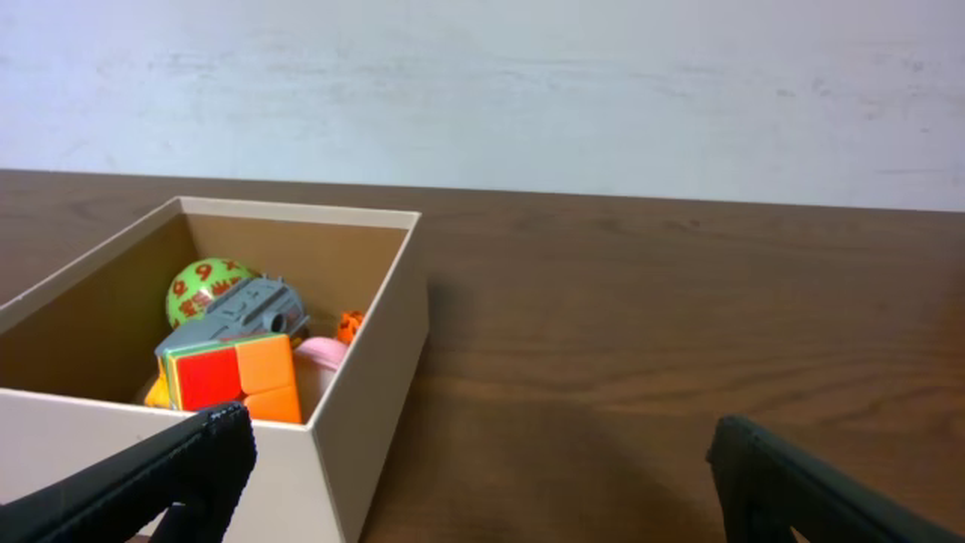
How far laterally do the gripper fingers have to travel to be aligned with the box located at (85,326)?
I need to move sideways to line up with the box located at (85,326), and the move is 9.1 inches to the left.
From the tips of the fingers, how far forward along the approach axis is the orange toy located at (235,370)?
The approach-axis offset between the TCP and the orange toy located at (235,370) is 4.3 inches.
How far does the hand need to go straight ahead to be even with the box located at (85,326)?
Moving straight along its axis, the tool tip reaches the level of the box located at (85,326) after 6.7 inches.
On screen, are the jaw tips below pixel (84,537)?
No.
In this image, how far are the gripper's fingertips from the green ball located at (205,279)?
From the fingertips, the distance to the green ball located at (205,279) comes to 11.8 inches.
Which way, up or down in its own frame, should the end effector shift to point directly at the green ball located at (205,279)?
In gripper coordinates, the vertical direction toward the green ball located at (205,279) is down.
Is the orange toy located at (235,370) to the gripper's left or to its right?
Compared with the jaws, the orange toy located at (235,370) is off to the left.
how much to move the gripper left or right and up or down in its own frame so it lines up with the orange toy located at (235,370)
The in-plane displacement from the gripper axis to the orange toy located at (235,370) amounts to 4.3 inches to the left and 2.4 inches down.
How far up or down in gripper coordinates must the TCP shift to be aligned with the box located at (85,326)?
The up/down move of the end effector in its own frame that lines it up with the box located at (85,326) is 3.0 inches down.
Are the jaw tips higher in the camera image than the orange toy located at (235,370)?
No.
